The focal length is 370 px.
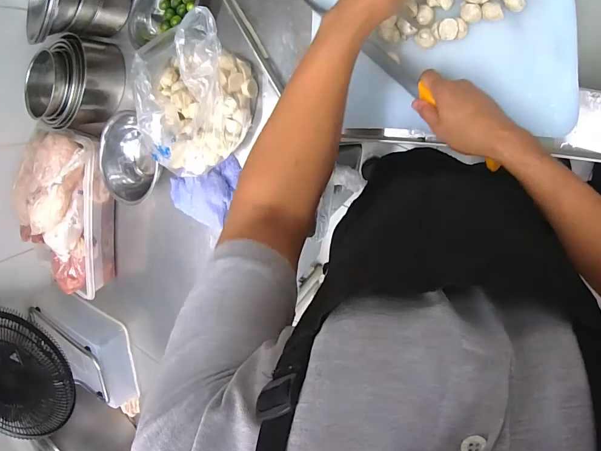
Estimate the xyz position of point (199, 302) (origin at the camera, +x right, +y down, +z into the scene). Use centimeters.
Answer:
(-8.0, 5.9, 28.0)

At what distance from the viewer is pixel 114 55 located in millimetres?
726

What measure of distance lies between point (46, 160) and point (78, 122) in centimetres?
15.2

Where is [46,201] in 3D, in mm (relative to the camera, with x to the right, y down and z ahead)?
(-510, -35, 610)

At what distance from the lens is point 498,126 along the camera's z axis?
1.094 ft

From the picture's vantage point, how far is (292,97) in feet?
1.16

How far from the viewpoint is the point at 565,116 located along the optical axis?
0.40 metres

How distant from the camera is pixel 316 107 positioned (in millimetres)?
351

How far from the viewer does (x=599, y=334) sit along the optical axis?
0.563ft

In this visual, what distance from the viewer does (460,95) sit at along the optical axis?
0.36 metres

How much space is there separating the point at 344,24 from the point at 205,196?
1.264 ft

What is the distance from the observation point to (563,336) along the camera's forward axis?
17.7 cm

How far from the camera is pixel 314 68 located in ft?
1.15

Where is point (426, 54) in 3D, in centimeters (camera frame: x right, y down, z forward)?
(16.4, -23.3, 44.5)
